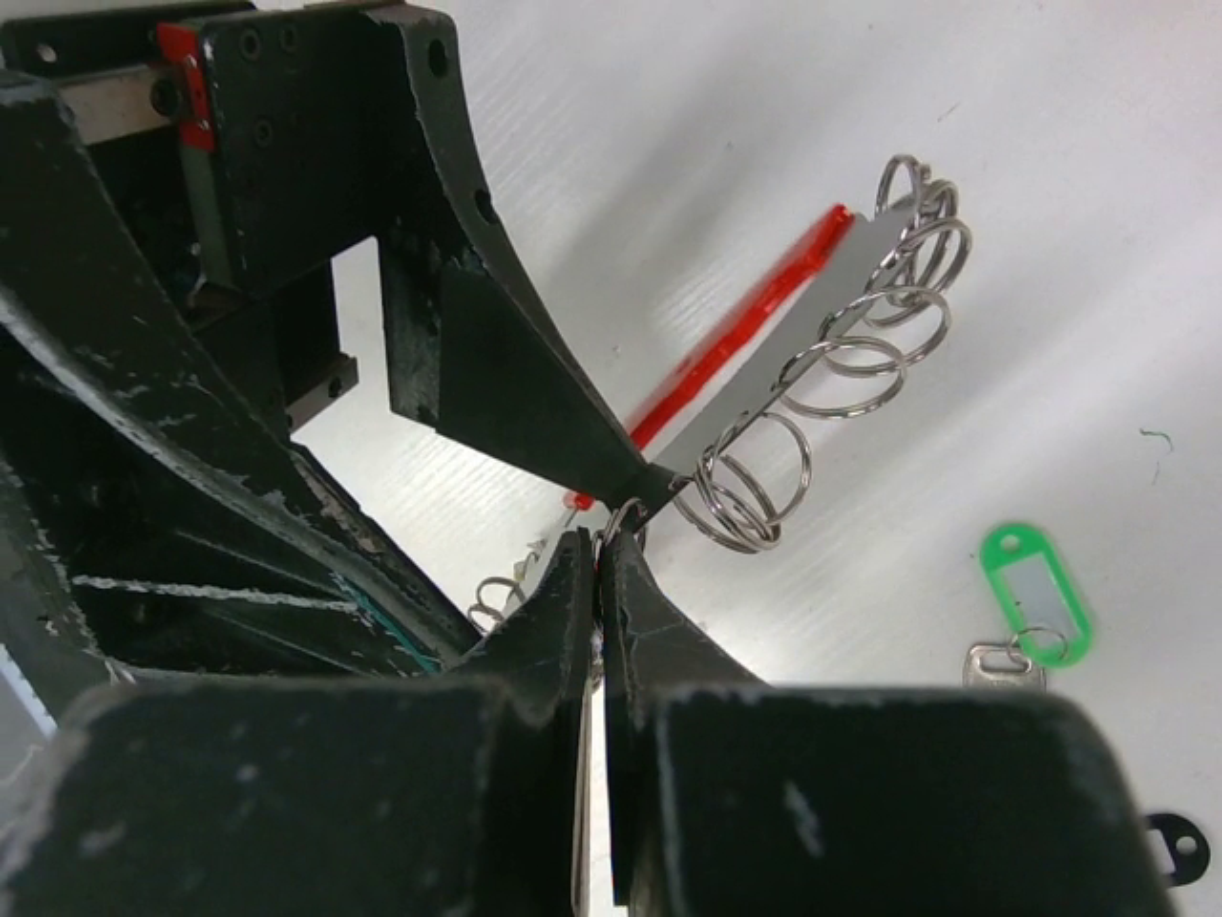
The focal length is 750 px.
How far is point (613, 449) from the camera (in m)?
0.18
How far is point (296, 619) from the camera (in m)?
0.14
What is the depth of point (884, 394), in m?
0.25
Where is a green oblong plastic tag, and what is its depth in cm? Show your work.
Location: (1020, 562)
Edges: (1001, 526), (1071, 664)
Size in the image = sqrt((1071 - 1001)**2 + (664 - 526)**2) = 155 px
True size ~ 5.0 cm
Depth = focal length * true size / size in the image = 750 * 5.0 / 155 = 24.2 cm
